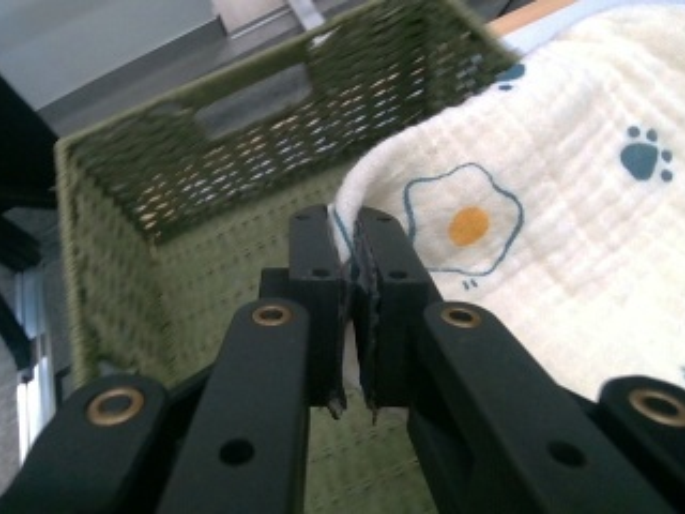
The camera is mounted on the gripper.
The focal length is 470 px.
What's the camera's distance to the basket at (176, 183)? Tell me briefly.
The basket at (176, 183) sits 13.5 inches from the camera.
What's the camera's distance to the cloth at (602, 215)? Tell me briefly.
The cloth at (602, 215) sits 5.6 inches from the camera.
What's the camera's distance to the spot at (275, 420)? Tell me briefly.
The spot at (275, 420) sits 2.1 inches from the camera.
What's the camera's distance to the spot at (54, 22)? Tell me briefly.
The spot at (54, 22) sits 52.5 inches from the camera.
What's the camera's distance to the spot at (628, 99)? Tell me briefly.
The spot at (628, 99) sits 5.5 inches from the camera.
What's the camera's distance to the spot at (43, 283)? Tell me briefly.
The spot at (43, 283) sits 47.2 inches from the camera.
Estimate the true distance between the cloth at (602, 215) and the basket at (176, 183). Tell me briefly.
From the cloth at (602, 215) to the basket at (176, 183) it is 11.4 inches.
